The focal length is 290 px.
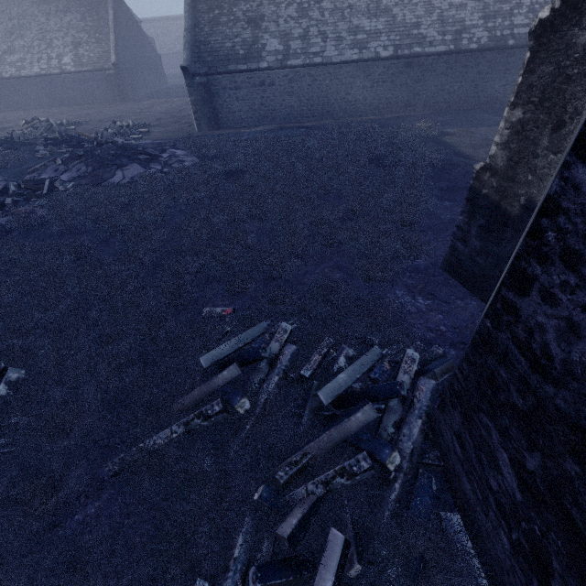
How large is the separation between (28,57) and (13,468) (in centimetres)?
4305

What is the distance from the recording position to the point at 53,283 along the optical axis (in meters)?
6.41

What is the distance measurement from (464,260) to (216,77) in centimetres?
1781

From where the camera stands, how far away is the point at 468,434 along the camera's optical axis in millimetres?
2914

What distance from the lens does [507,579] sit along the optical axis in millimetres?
2506

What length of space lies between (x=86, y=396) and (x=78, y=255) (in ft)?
16.6

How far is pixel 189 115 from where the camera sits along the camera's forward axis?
22500 mm

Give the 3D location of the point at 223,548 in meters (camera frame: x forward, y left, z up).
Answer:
(3.03, 0.71, -2.63)

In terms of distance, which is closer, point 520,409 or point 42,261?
point 520,409

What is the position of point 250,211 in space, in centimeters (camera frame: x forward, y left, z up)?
(897, 130, 251)

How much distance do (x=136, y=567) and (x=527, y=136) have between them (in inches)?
280

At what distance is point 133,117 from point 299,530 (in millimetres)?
29441

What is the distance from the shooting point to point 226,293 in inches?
247

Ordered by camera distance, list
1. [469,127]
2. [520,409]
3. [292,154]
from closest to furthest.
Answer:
1. [520,409]
2. [292,154]
3. [469,127]

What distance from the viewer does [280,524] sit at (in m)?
3.12

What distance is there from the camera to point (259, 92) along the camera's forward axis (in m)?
17.3

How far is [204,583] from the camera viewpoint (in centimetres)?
278

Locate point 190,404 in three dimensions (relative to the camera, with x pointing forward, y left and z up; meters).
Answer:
(4.13, 1.44, -1.57)

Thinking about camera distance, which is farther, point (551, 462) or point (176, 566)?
point (176, 566)

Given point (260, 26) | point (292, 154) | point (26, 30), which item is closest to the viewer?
point (292, 154)

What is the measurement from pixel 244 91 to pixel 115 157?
28.8 feet

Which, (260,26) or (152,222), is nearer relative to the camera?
(152,222)

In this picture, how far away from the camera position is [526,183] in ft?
14.3
